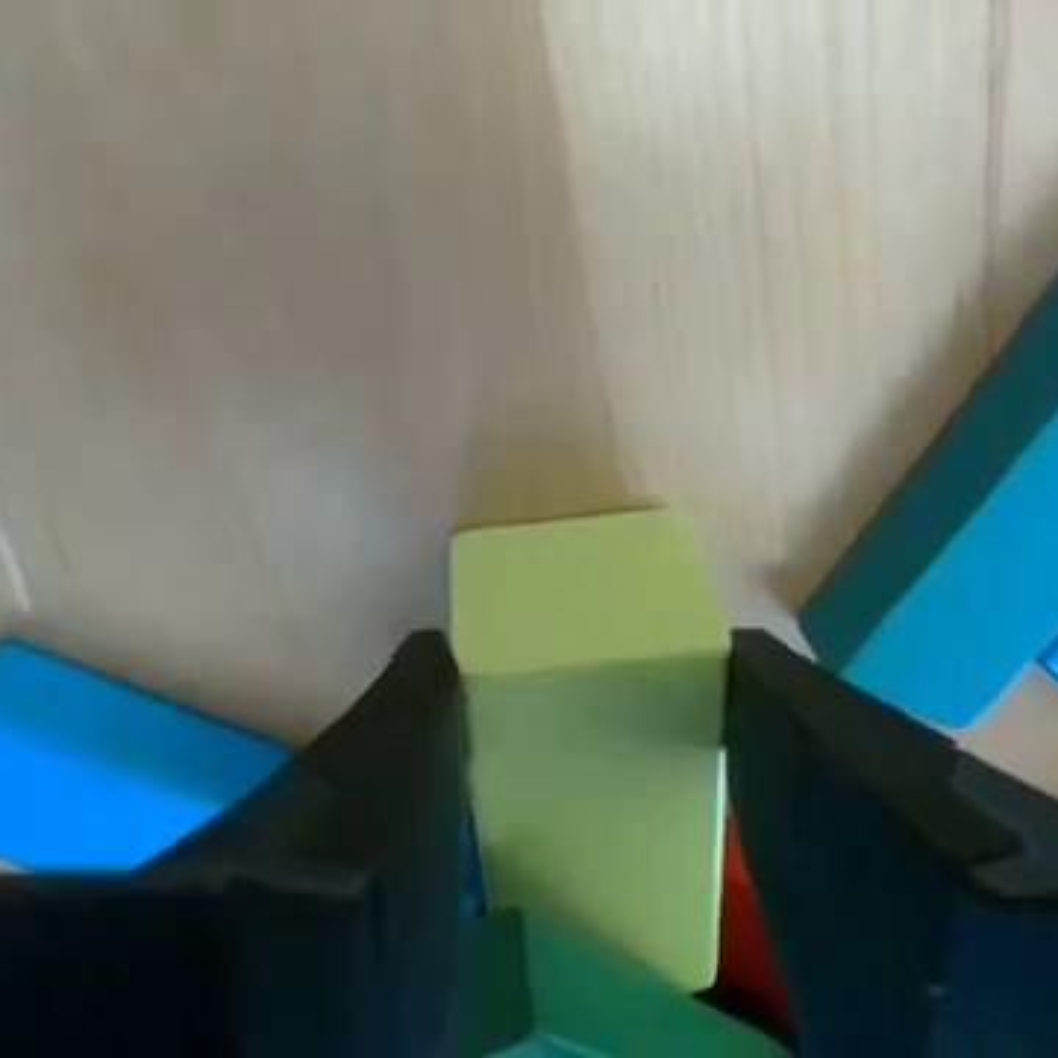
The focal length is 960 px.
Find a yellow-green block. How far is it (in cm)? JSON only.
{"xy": [586, 606], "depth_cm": 10.8}
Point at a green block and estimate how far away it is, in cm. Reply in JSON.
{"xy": [553, 997], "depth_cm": 10.8}
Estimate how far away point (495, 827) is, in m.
0.111
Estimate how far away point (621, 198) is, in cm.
10.6
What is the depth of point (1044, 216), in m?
0.111
